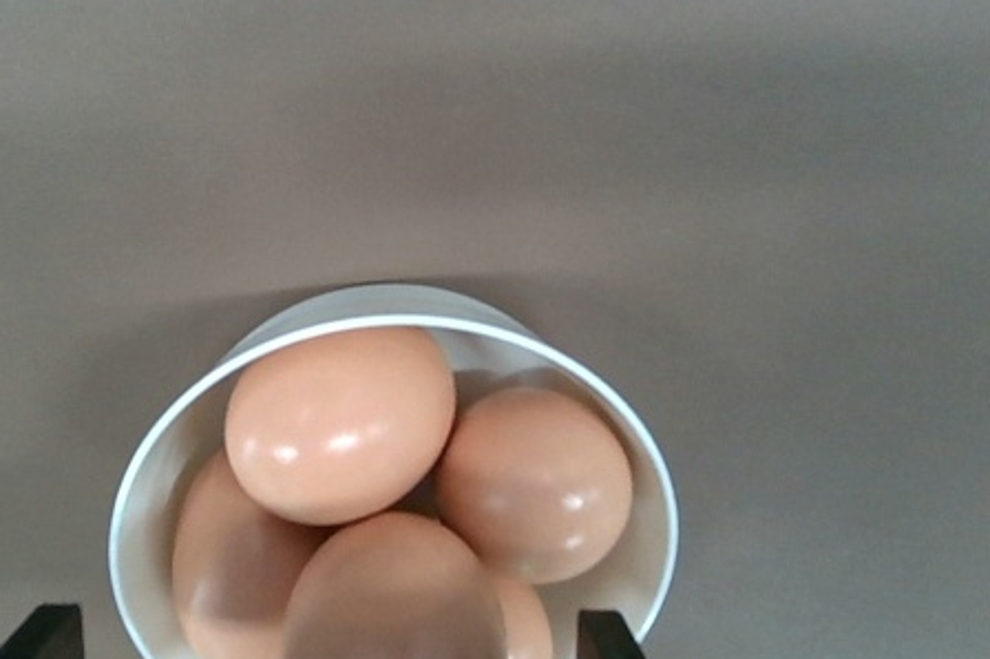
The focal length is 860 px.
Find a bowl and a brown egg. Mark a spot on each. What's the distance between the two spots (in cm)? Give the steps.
Bowl: pixel (637, 580), depth: about 19.1 cm
Brown egg: pixel (533, 474), depth: about 17.5 cm
Gap across the image: about 3.7 cm
Depth gap = 19.1 - 17.5 = 1.6 cm
Straight-line distance = sqrt(gap across the image^2 + depth gap^2) = sqrt(3.7^2 + 1.6^2) = 4.0 cm
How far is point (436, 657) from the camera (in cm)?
14.9
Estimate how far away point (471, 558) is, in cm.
17.0
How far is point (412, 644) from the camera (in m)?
0.149
